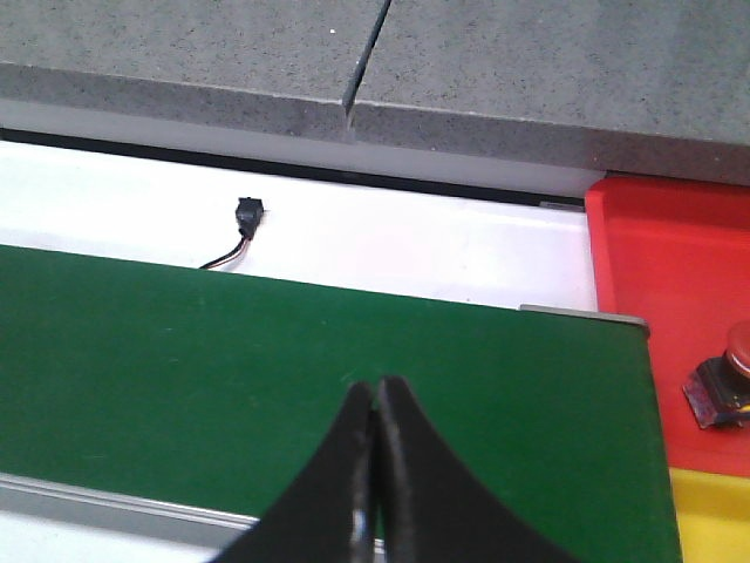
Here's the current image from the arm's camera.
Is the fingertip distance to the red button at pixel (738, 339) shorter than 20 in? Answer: yes
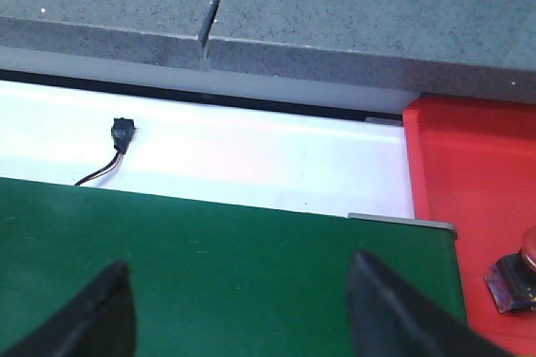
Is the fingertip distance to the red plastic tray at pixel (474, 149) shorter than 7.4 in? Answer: no
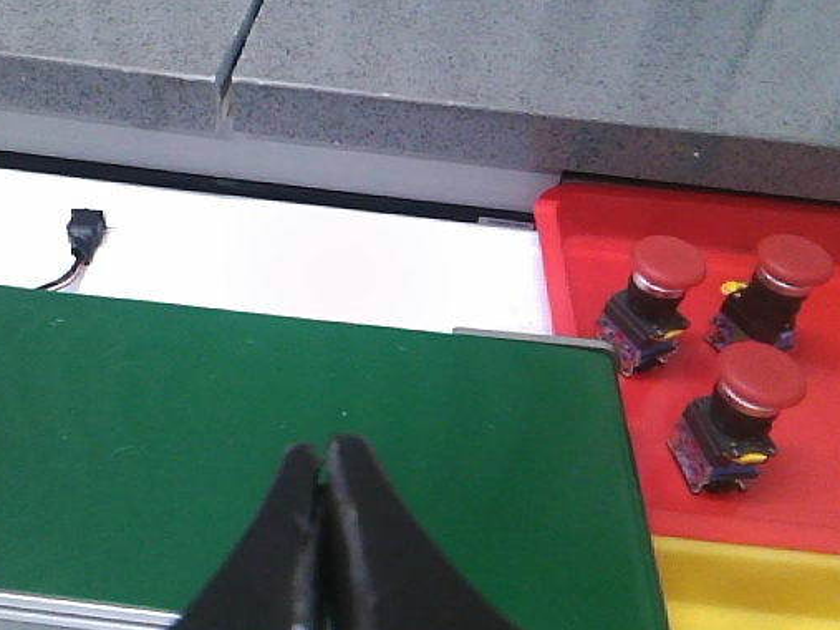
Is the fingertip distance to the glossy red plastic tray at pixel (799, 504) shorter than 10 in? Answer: no
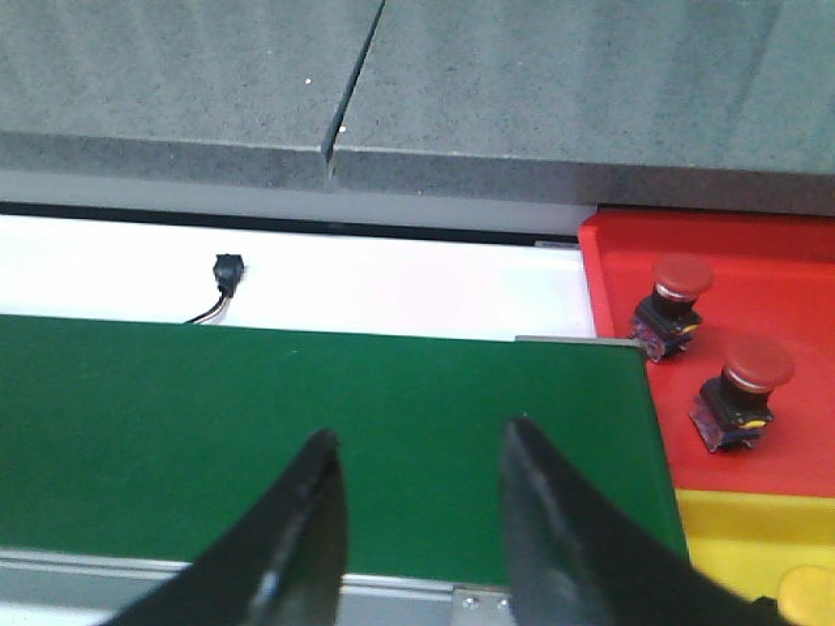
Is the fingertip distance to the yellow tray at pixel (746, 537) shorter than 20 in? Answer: yes
